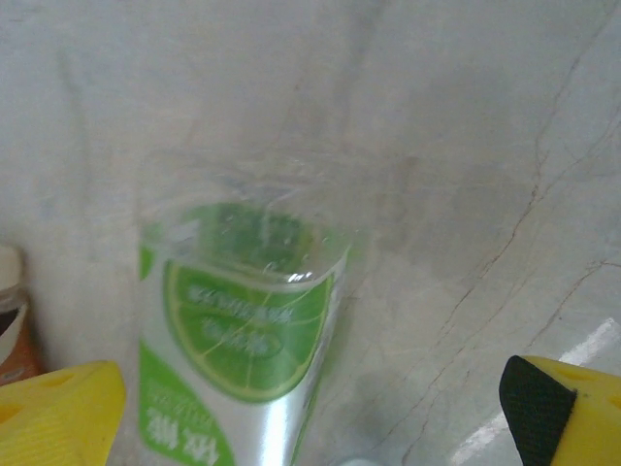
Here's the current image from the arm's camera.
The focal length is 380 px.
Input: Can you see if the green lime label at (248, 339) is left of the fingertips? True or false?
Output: True.
